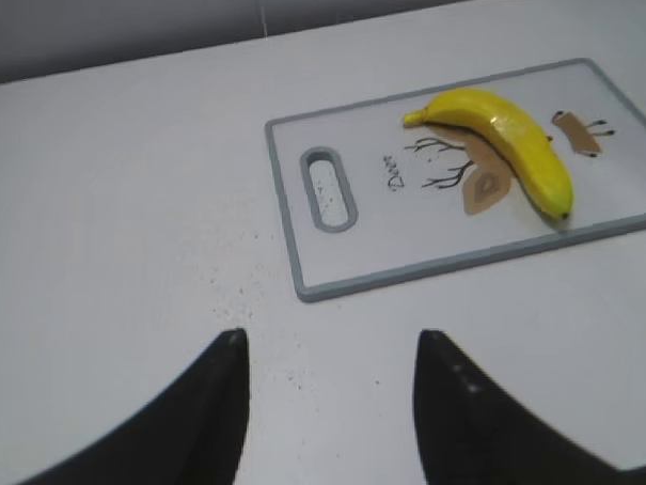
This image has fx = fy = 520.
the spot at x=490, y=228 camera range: 42.9 cm
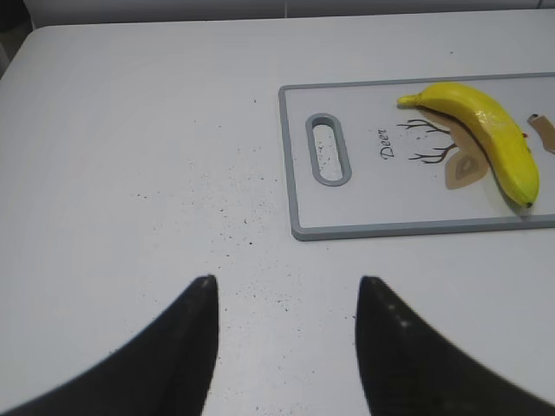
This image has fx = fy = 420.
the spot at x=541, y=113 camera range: 47.8 cm
